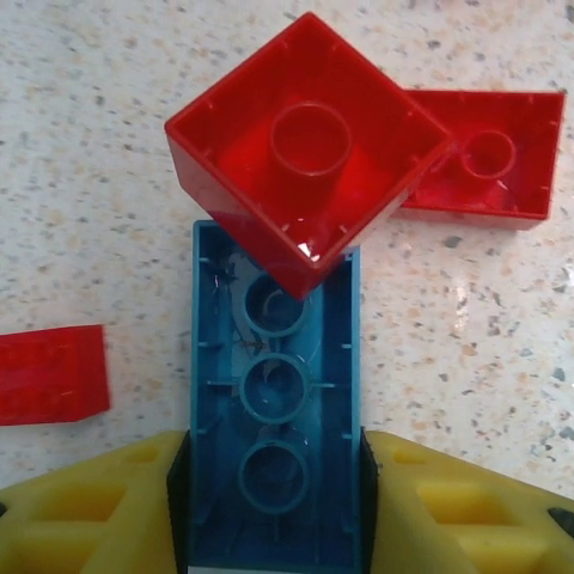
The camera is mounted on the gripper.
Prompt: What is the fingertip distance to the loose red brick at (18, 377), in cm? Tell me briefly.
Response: 10.8 centimetres in a straight line.

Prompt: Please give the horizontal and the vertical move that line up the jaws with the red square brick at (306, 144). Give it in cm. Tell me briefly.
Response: About 0.5 centimetres to the right and 5.8 centimetres up.

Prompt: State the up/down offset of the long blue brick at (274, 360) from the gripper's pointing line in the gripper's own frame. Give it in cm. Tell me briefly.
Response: 1.2 centimetres up in the wrist view.

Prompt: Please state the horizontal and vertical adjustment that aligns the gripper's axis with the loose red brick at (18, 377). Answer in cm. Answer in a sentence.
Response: The in-plane displacement from the gripper axis to the loose red brick at (18, 377) amounts to 8.8 centimetres to the left and 2.7 centimetres down.

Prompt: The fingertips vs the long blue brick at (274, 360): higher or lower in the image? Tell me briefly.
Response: The fingertips are lower in the image.

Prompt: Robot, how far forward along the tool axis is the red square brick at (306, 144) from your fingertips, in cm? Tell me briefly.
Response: Around 1.7 centimetres forward.

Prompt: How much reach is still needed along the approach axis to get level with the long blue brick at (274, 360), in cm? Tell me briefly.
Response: The long blue brick at (274, 360): 1.6 centimetres.

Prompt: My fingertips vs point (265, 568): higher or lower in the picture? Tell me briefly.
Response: In the picture, the fingertips appear higher than point (265, 568).

